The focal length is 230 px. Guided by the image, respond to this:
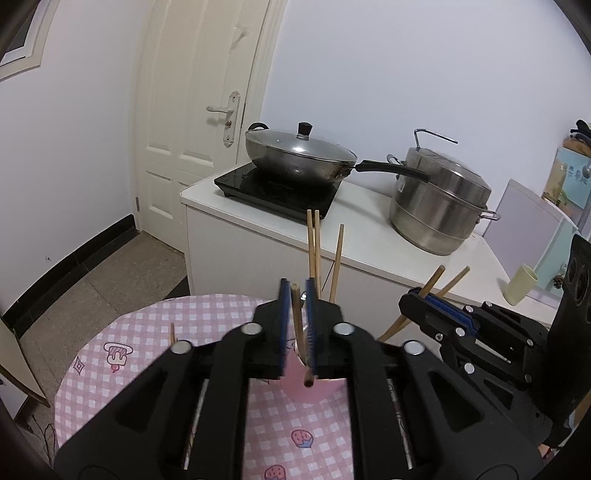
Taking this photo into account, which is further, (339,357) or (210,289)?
(210,289)

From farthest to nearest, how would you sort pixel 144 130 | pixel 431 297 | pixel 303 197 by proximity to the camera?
pixel 144 130
pixel 303 197
pixel 431 297

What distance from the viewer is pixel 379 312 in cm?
47.7

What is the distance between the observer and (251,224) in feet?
1.554

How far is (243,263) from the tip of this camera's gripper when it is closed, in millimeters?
427

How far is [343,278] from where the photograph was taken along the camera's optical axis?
465 millimetres

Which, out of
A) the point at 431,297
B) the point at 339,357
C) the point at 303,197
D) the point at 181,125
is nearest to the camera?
the point at 339,357

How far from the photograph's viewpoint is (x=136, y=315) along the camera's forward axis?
11.24 inches

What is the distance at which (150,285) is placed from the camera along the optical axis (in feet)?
3.549

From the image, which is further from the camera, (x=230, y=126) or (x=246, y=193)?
(x=230, y=126)

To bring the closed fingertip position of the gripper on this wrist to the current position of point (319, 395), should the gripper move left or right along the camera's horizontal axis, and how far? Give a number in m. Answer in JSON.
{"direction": "right", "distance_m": 0.027}

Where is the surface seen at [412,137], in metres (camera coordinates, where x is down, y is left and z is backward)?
(-0.323, -0.416, -0.703)

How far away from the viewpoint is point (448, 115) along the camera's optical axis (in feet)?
2.019

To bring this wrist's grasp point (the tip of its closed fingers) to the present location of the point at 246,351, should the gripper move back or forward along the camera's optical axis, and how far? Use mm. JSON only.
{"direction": "back", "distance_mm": 63}

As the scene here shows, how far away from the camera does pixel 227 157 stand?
96.1cm

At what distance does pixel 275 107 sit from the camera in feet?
2.641

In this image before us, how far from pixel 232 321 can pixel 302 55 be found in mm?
869

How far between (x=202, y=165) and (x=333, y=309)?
110.4 cm

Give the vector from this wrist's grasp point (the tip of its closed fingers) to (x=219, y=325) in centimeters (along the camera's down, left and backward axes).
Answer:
(12.0, 12.1, -19.1)

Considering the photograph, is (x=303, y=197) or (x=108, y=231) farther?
(x=108, y=231)

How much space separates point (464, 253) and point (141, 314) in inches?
33.27

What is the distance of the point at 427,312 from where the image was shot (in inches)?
4.73

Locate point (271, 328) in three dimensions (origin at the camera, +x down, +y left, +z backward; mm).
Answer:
(39, 10, -81)

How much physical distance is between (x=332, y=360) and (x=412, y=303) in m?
0.090

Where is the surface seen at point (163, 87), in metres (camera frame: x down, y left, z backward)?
(-0.739, 0.707, -0.880)

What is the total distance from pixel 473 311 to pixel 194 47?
1262 millimetres

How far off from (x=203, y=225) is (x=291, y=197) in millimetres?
223
